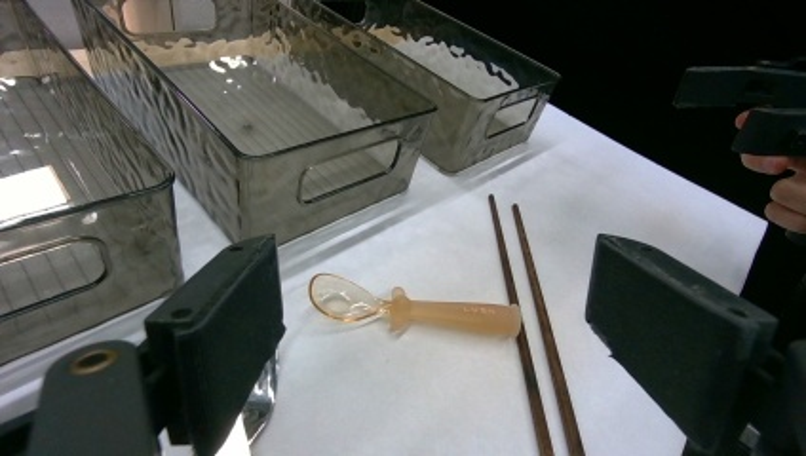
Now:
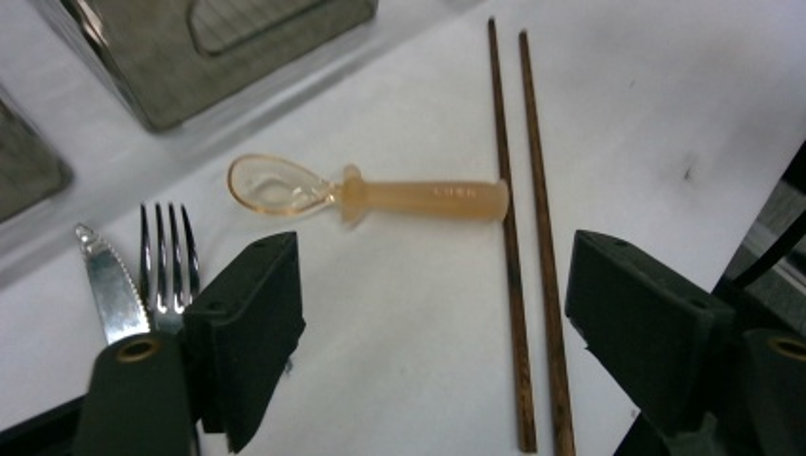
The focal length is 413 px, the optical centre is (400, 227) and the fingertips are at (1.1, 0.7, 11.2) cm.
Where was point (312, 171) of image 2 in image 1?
[367, 290]
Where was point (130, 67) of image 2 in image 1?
[255, 204]
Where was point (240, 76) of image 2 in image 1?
[314, 221]
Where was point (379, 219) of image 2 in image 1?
[418, 331]
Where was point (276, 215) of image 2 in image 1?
[340, 321]
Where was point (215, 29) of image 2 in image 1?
[312, 186]
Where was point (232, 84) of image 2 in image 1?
[308, 226]
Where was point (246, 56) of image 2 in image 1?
[325, 206]
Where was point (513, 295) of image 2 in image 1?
[532, 397]
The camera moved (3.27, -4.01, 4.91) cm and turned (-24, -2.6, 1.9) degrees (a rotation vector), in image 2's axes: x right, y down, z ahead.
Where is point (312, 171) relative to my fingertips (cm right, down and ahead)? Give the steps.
Match in image 1: (367, 290)
Lens distortion: small
With the camera's turn undone = (367, 290) rotated by (24, 2.6, -1.9) degrees = (385, 115)
Disparity in x = 385 - 312 = 73 px
Pixels from centre = 385 - 400 = -15 px
Depth = (focal length * move right - pixels from centre * move ahead) / disparity = (413 * 3.27 - (-15) * 4.91) / 73 = (1350.51 - (-73.65)) / 73 = 1424.16 / 73 = 19.5 cm
Right of the camera = (x - centre x) * depth / focal length = (312 - 400) * 19.5 / 413 = -4.2 cm
Down from the camera = (y - centre y) * depth / focal length = (171 - 227) * 19.5 / 413 = -2.6 cm
Offset = (right, down, depth) - fingertips = (-4.2, -2.6, 19.5) - (1.1, 0.7, 11.2) = (-5.3, -3.3, 8.3) cm
Between the fingers? no
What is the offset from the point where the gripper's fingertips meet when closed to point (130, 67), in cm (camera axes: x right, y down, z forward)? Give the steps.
Match in image 1: (255, 204)
Lens distortion: small
With the camera's turn undone = (255, 204) rotated by (24, 2.6, -1.9) degrees = (256, 22)
Disparity in x = 256 - 130 = 126 px
Pixels from centre = 256 - 400 = -144 px
Depth = (focal length * move right - pixels from centre * move ahead) / disparity = (413 * 3.27 - (-144) * 4.91) / 126 = (1350.51 - (-707.04)) / 126 = 2057.55 / 126 = 16.3 cm
Right of the camera: about -10.8 cm
Down from the camera: about -6.4 cm
Offset = (right, down, depth) - fingertips = (-10.8, -6.4, 16.3) - (1.1, 0.7, 11.2) = (-11.9, -7.1, 5.1) cm
Between the fingers? no
